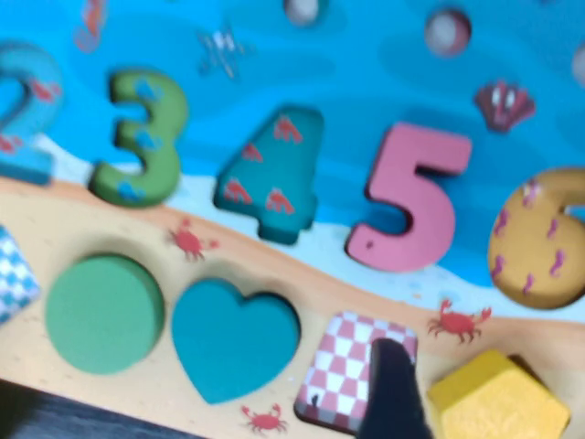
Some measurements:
Does the teal heart located at <234, 340> measure wider than 4 centimeters across?
1: No
2: Yes
1: No
